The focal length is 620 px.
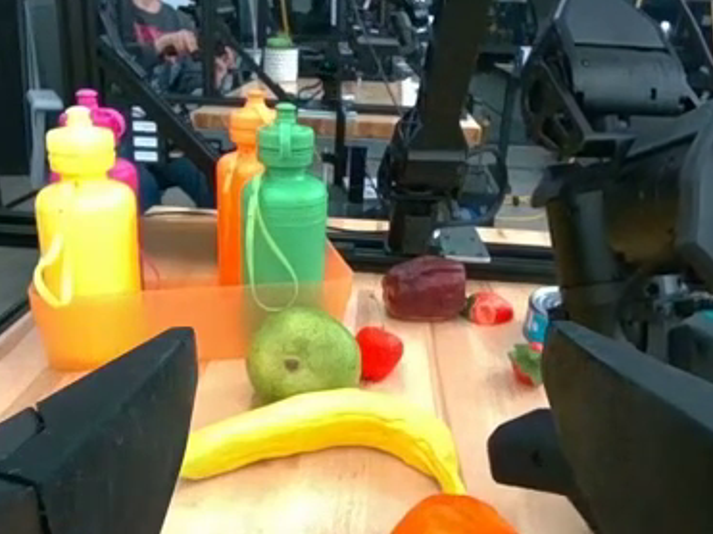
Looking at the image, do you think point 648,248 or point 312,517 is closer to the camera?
point 648,248

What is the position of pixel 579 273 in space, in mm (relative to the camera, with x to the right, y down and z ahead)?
(111, 3, 317)

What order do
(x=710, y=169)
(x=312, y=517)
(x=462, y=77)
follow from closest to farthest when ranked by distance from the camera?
(x=710, y=169)
(x=312, y=517)
(x=462, y=77)

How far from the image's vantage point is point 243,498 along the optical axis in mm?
368

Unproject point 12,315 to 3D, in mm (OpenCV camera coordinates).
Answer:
(-313, 44, 553)

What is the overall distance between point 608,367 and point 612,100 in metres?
0.251

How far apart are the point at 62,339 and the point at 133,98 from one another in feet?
0.969

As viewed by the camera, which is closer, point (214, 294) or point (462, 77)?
point (214, 294)

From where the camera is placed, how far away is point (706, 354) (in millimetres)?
295

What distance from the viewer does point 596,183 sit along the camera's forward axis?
31.0 centimetres

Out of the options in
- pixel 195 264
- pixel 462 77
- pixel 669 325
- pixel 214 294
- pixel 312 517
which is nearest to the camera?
pixel 669 325

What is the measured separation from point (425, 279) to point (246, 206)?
0.582 ft

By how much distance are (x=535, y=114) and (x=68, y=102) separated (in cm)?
50.4

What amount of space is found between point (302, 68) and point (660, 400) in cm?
243.7

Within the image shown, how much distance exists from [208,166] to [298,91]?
145.6 cm

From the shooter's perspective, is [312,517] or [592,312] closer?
[592,312]

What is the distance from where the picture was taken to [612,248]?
0.995ft

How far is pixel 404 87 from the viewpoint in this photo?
6.196 ft

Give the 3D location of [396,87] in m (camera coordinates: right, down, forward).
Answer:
(0.123, -0.557, 1.932)

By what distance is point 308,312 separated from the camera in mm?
443

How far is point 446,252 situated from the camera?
2.289ft

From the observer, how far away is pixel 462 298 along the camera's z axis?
589mm

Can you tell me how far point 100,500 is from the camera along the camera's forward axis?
71 millimetres
